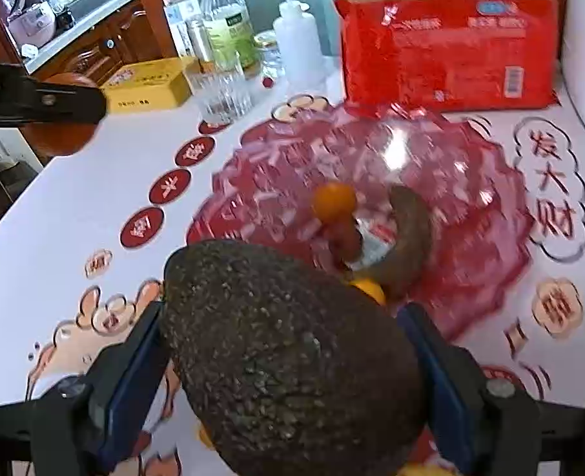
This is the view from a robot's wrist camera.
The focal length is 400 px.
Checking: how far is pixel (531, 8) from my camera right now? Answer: about 33 cm
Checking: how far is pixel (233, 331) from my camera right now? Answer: about 8 cm
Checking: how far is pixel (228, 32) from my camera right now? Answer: about 54 cm
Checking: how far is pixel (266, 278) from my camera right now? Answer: about 9 cm
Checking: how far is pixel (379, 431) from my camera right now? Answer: about 8 cm
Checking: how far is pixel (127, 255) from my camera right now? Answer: about 42 cm
